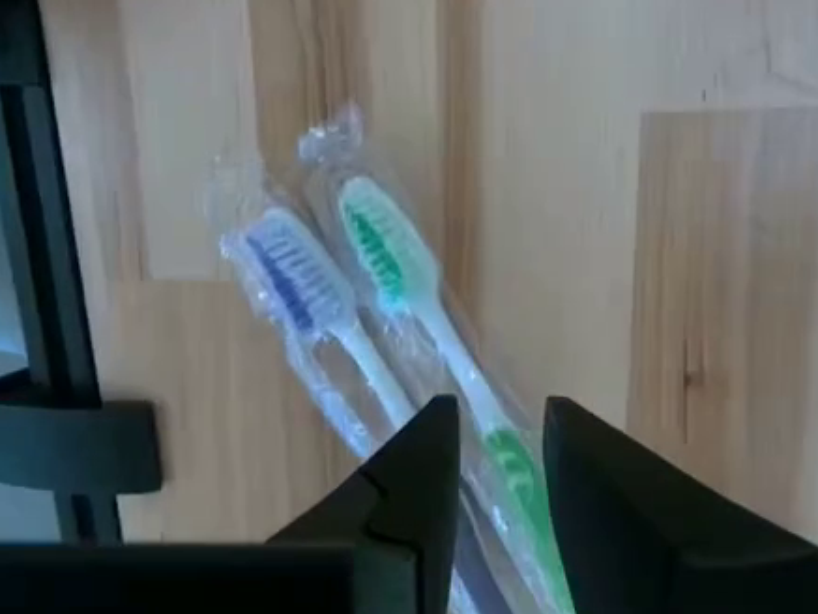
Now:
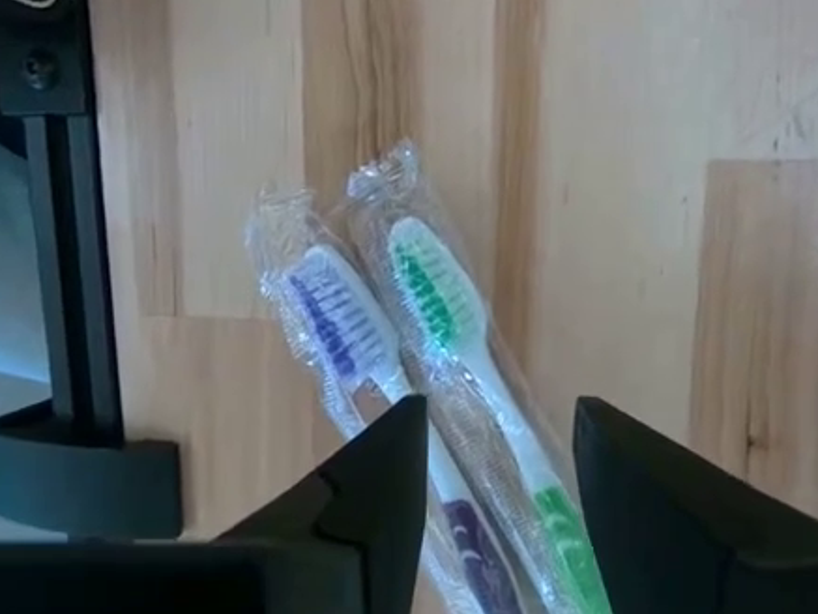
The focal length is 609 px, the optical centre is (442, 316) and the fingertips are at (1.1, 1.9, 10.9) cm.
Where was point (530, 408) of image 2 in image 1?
[480, 352]
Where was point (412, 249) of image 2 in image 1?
[362, 207]
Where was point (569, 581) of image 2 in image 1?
[521, 513]
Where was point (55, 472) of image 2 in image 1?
[37, 435]
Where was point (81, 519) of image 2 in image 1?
[66, 478]
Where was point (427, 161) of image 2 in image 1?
[374, 122]
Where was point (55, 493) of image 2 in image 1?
[39, 454]
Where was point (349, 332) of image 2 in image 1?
[306, 288]
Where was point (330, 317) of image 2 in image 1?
[287, 274]
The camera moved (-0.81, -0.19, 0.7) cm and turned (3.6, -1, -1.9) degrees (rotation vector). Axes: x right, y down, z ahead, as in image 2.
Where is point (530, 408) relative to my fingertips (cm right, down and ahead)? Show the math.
In image 1: (480, 352)
Lens distortion: small
With the camera's turn undone = (480, 352) rotated by (-3.6, 1, 1.9) degrees = (489, 392)
Parallax in x = 489 - 530 = -41 px
Pixels from centre = 489 - 442 = 47 px
Depth = (focal length · move right - pixels from centre · move ahead) / parallax = (609 · (-0.81) - 47 · 0.7) / (-41) = (-493.29 - 32.9) / (-41) = -526.19 / (-41) = 12.8 cm
Right of the camera = (x - centre x) · depth / focal length = (530 - 442) · 12.8 / 609 = 1.8 cm
Down from the camera = (y - centre y) · depth / focal length = (408 - 316) · 12.8 / 609 = 1.9 cm
From the fingertips = (right, down, depth) - fingertips = (1.8, 1.9, 12.8) - (1.1, 1.9, 10.9) = (0.7, 0.0, 1.9) cm
Between the fingers? no
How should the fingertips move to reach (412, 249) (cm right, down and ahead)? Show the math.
In image 1: (362, 207)
Lens distortion: small
With the camera's turn undone = (362, 207) rotated by (-3.6, 1, 1.9) degrees = (376, 244)
Parallax in x = 376 - 412 = -36 px
Pixels from centre = 376 - 442 = -66 px
Depth = (focal length · move right - pixels from centre · move ahead) / parallax = (609 · (-0.81) - (-66) · 0.7) / (-36) = (-493.29 - (-46.2)) / (-36) = -447.09 / (-36) = 12.4 cm
Right of the camera = (x - centre x) · depth / focal length = (412 - 442) · 12.4 / 609 = -0.6 cm
Down from the camera = (y - centre y) · depth / focal length = (249 - 316) · 12.4 / 609 = -1.4 cm
From the fingertips = (right, down, depth) - fingertips = (-0.6, -1.4, 12.4) - (1.1, 1.9, 10.9) = (-1.7, -3.3, 1.5) cm
Between the fingers? no
